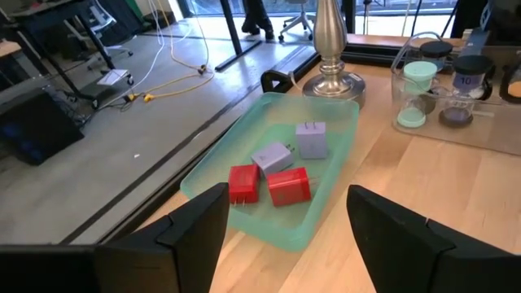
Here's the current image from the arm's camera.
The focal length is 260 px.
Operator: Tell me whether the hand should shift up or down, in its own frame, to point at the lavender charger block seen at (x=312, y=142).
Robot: Down
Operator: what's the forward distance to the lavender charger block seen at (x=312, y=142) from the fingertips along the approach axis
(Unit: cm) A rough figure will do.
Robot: 30 cm
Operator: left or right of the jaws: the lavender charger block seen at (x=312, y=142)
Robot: Right
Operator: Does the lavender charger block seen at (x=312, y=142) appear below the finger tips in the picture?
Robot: No
